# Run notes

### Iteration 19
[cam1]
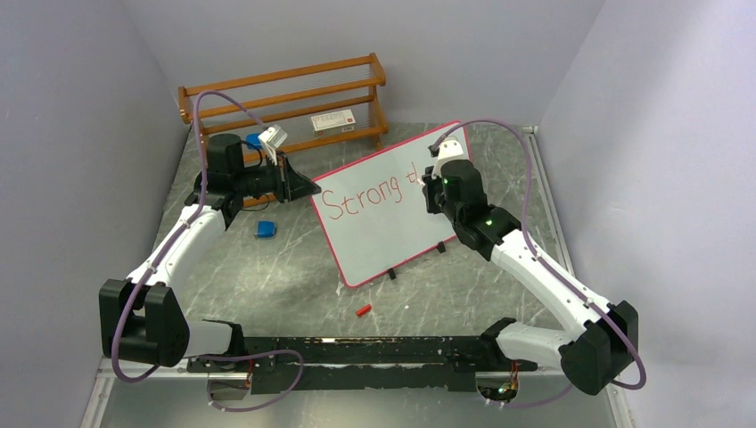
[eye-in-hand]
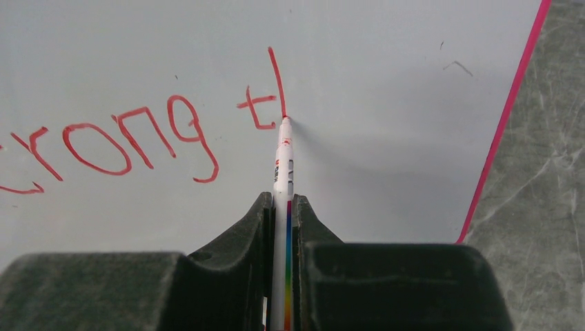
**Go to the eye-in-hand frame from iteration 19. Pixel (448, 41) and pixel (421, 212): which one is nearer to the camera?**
pixel (448, 41)

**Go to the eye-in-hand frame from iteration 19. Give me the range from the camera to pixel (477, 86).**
19.5 cm


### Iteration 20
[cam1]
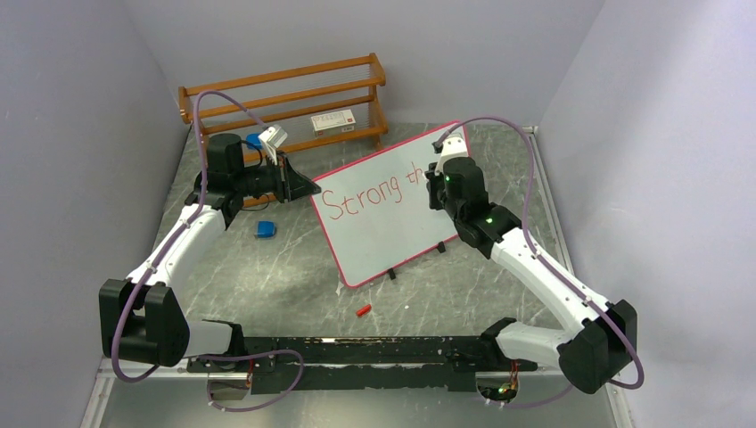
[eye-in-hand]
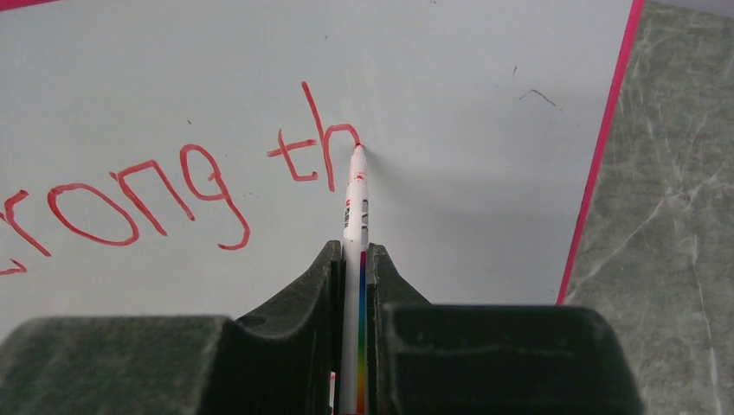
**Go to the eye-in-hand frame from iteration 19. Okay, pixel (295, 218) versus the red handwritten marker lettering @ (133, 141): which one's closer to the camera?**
pixel (295, 218)

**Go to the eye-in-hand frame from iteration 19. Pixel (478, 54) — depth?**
18.1 cm

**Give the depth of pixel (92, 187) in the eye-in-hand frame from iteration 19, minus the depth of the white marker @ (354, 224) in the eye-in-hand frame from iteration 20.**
5.6 cm

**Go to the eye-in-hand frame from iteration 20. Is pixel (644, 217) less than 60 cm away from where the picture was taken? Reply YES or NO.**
YES

